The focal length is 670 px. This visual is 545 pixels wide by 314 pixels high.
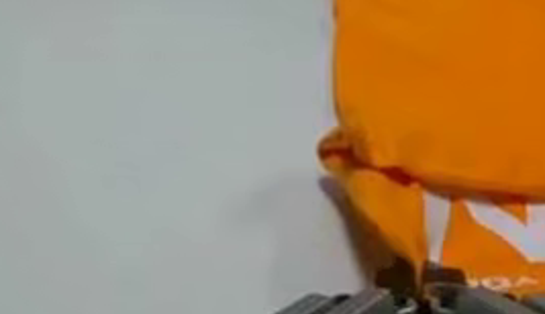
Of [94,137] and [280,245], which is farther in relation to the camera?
[94,137]

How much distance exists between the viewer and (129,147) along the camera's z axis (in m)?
0.29

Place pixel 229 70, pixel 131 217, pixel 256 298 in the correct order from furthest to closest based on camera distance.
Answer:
pixel 229 70, pixel 131 217, pixel 256 298

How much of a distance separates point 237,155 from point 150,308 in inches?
3.31

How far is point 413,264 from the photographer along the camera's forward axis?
0.23 m

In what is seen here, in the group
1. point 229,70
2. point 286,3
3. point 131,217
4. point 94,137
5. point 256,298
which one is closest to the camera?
point 256,298

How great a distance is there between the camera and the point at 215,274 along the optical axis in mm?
235

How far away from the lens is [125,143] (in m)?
0.29

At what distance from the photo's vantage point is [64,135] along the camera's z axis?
0.971 ft

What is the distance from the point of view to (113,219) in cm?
25.7

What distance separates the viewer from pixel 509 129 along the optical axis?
0.981ft

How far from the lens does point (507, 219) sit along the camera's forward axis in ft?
0.82

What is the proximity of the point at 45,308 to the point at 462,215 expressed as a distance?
147mm

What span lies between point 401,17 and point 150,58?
0.482ft

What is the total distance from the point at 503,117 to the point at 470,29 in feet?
0.31

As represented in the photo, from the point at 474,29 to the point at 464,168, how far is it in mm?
145

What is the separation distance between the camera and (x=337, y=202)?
0.27 meters

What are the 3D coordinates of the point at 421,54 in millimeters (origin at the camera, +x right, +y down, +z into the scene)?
(81, -56, 356)

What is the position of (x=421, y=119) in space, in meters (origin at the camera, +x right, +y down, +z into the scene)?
(0.068, -0.017, 0.301)

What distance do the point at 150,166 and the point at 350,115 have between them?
0.285 ft

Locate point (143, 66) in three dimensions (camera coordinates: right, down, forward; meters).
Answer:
(-0.062, -0.045, 0.344)

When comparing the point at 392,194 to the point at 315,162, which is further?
the point at 315,162

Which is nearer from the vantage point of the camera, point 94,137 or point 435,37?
point 94,137
